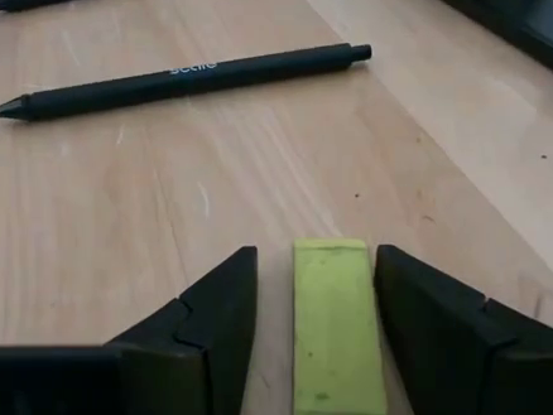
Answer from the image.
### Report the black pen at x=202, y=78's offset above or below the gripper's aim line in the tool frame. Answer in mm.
You'd move 43 millimeters up.

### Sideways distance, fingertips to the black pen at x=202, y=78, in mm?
Roughly 37 millimeters to the left.

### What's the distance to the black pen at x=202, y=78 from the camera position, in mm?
146 millimeters.

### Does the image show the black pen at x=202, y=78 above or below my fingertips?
The black pen at x=202, y=78 appears above the fingertips in the image.

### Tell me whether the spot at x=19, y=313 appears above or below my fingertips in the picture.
In the picture, the spot at x=19, y=313 is below the fingertips.

